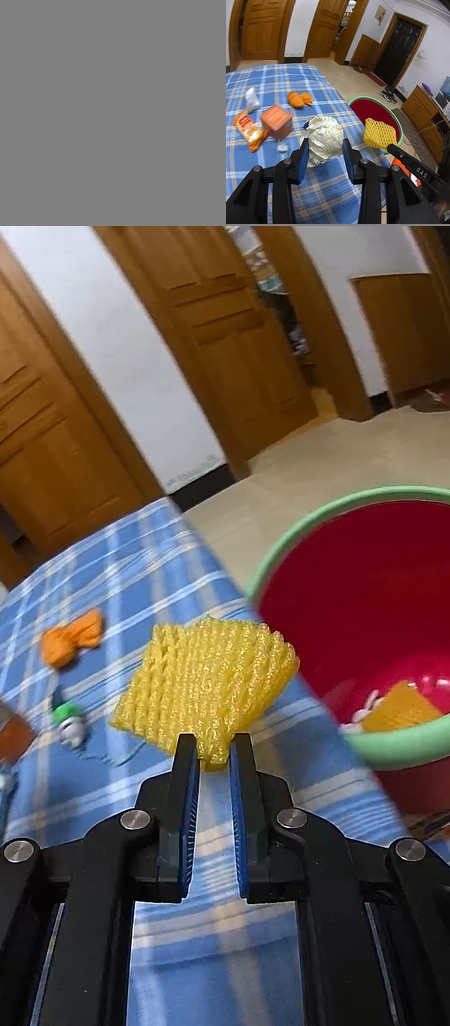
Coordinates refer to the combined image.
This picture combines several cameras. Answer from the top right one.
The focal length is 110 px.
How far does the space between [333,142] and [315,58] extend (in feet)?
7.951

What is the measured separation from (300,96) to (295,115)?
5.1cm

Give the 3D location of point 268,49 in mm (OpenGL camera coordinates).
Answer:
(-1198, 1139, -1341)

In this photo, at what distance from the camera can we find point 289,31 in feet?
3.805

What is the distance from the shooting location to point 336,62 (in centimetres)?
233.3

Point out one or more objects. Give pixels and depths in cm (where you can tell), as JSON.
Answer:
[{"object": "flat orange snack wrapper", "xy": [248, 131], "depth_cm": 14.1}, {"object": "orange carton", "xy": [277, 120], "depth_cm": 15.8}, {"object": "twisted orange bag", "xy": [298, 100], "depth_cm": 24.2}, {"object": "small clear plastic bag", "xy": [251, 100]}]

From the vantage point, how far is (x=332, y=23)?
1.688m

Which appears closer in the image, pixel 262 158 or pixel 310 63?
pixel 262 158

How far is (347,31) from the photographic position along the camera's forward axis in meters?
1.791

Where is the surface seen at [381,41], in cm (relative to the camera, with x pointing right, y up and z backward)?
(121.1, 184.9, -220.7)

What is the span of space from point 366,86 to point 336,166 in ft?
6.179

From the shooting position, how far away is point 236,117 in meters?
0.153

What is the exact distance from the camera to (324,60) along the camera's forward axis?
2.182 m

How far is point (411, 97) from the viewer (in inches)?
60.82

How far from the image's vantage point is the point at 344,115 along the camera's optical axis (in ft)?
0.970

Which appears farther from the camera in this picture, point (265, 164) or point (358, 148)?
point (358, 148)

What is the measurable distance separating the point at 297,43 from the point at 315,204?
192.5cm

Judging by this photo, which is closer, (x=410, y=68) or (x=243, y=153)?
(x=243, y=153)
